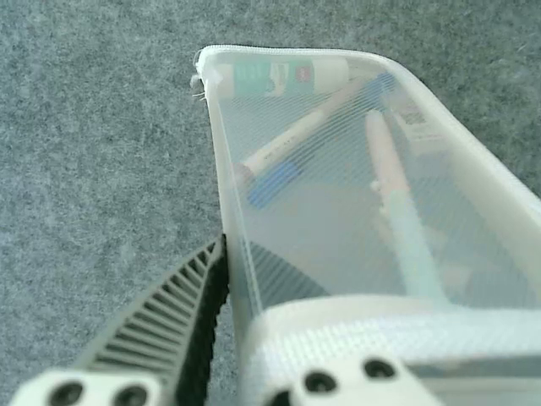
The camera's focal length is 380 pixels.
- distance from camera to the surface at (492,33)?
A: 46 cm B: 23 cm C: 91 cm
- B
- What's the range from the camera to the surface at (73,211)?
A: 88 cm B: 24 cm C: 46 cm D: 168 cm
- B
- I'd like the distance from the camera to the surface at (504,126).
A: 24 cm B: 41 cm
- A
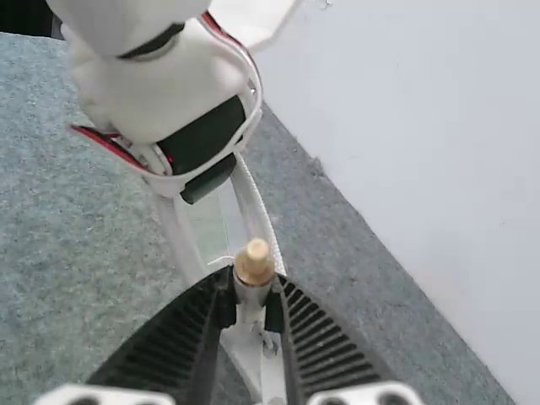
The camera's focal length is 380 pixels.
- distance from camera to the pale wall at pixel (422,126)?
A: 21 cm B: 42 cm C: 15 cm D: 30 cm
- B
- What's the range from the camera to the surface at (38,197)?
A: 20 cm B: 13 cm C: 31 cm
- C
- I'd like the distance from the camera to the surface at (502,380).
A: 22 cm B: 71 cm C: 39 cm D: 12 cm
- C
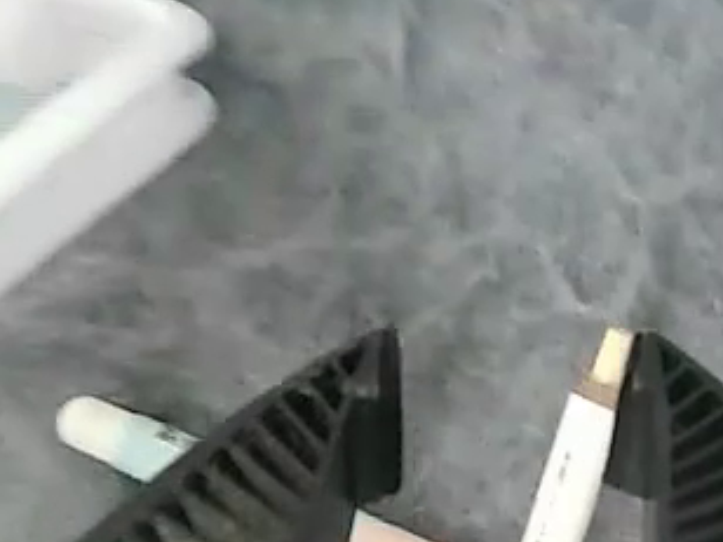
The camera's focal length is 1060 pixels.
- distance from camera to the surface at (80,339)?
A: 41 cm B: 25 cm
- B
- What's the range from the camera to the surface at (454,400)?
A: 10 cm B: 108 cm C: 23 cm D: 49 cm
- C
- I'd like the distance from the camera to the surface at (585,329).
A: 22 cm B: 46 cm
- A
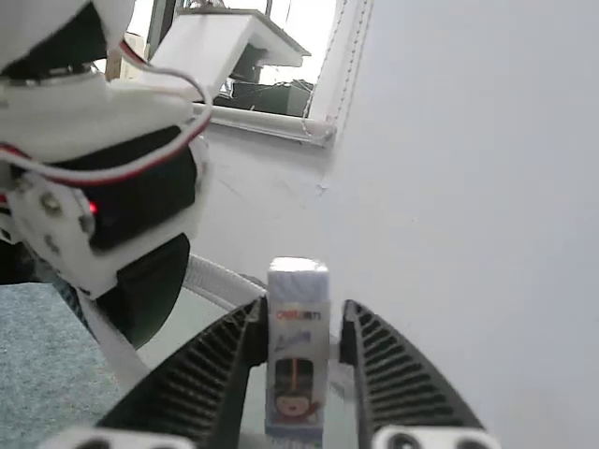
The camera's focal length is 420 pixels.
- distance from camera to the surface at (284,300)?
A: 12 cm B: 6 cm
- A
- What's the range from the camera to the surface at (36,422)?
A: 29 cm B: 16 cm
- A
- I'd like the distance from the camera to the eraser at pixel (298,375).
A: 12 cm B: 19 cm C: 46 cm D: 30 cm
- A
